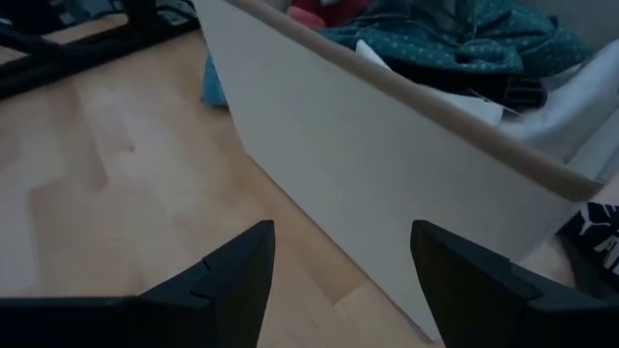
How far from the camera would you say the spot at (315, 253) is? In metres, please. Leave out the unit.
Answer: 0.311
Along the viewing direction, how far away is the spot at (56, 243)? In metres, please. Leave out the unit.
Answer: 0.336
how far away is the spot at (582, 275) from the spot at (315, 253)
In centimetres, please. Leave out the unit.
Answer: 23.5
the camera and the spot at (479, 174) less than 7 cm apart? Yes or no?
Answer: no
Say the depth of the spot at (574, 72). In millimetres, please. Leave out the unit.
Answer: 253
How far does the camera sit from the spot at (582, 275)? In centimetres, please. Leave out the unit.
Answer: 27.4
